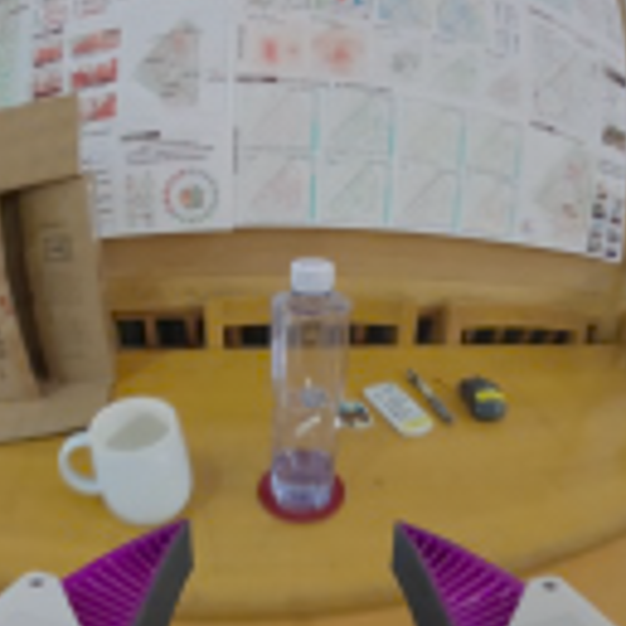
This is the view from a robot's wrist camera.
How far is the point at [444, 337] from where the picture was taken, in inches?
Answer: 29.5 inches
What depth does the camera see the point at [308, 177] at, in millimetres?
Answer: 641 millimetres
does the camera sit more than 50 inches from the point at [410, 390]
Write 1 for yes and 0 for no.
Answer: 0
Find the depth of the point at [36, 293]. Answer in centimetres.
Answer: 49.3 centimetres
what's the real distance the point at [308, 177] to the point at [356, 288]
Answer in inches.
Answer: 8.2 inches
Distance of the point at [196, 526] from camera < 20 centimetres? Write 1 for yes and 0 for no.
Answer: 0
